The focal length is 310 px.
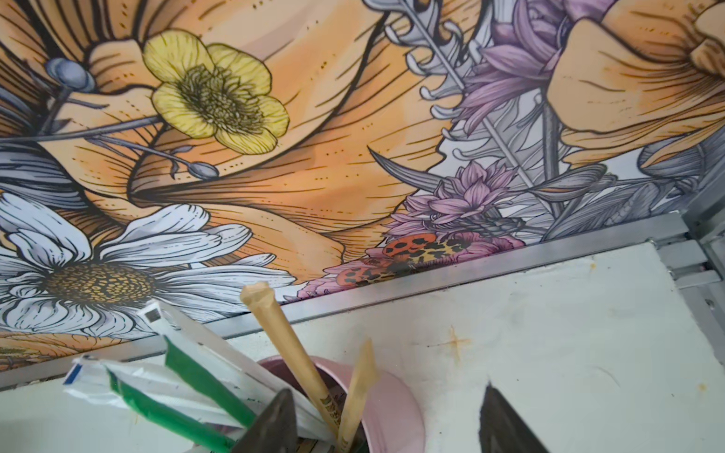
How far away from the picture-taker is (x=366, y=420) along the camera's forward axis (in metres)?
0.158

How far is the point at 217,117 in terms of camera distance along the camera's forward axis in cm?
16.1

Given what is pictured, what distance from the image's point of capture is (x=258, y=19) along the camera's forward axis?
0.406ft

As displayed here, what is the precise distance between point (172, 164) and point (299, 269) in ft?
0.526

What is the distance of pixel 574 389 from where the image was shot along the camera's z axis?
253 millimetres

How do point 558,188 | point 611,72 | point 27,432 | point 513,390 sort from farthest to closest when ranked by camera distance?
point 27,432 > point 513,390 > point 558,188 > point 611,72

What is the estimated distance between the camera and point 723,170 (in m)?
0.242

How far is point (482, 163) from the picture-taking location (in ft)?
0.679

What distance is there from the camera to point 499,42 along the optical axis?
13.6cm

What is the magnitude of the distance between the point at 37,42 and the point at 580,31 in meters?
0.220

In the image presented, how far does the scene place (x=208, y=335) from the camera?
16.7 centimetres

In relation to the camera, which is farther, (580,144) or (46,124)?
(580,144)

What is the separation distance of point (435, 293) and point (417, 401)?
0.318ft

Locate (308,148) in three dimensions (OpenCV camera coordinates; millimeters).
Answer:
(-30, -41, 182)

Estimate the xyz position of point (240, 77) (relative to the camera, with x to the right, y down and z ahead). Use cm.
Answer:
(-5.3, -6.2, 14.4)

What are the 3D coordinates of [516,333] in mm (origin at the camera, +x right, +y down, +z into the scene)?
(146, 95, 285)

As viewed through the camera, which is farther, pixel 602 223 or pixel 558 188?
pixel 602 223

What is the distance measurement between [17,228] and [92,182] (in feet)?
0.266

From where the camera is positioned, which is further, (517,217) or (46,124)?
(517,217)

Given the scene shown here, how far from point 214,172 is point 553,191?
0.249 meters

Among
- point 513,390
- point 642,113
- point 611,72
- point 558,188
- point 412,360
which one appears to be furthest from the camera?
point 412,360

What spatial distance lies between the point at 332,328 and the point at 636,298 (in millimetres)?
296

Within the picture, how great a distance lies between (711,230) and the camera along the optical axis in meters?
0.272
